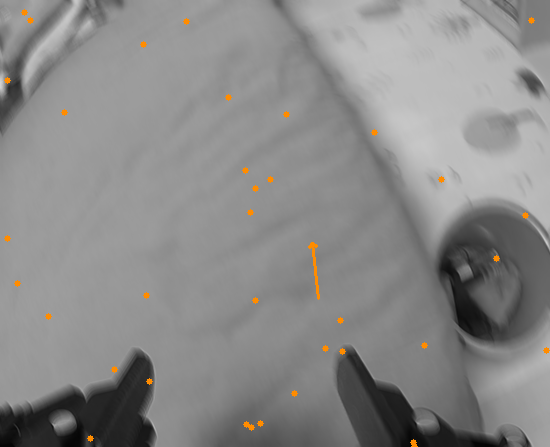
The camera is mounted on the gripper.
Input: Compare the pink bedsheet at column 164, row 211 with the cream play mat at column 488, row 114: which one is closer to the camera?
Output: the pink bedsheet
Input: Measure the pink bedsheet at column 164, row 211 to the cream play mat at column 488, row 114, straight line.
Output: 101.8 cm
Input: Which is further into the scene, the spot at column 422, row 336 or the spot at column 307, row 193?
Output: the spot at column 307, row 193
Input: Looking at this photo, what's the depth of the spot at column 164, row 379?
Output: 38.4 cm
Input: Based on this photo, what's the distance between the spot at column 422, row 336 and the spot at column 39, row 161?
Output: 101.8 cm
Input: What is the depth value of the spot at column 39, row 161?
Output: 78.5 cm
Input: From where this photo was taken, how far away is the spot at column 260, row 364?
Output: 34.9 cm
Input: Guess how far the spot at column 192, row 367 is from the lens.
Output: 37.7 cm
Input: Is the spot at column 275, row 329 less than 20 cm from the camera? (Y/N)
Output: N
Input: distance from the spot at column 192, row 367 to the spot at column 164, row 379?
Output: 5.0 cm
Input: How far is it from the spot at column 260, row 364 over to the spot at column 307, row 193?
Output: 21.4 cm
